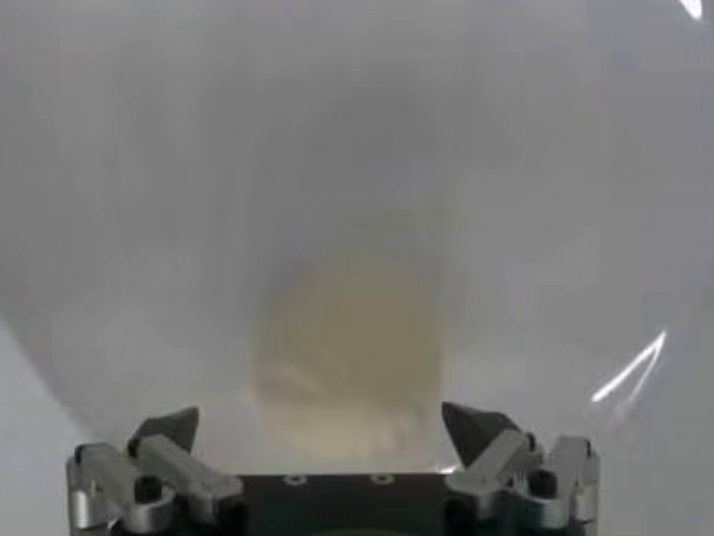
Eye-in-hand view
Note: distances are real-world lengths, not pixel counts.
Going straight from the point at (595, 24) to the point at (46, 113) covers 0.234 m.
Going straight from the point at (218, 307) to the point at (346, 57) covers 0.114 m.
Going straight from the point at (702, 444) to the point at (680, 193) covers 0.130 m.
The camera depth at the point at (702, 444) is 0.324 m.
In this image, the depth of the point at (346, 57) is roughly 0.247 m.
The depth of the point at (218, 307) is 0.242 m.
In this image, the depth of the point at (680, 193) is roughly 0.301 m.
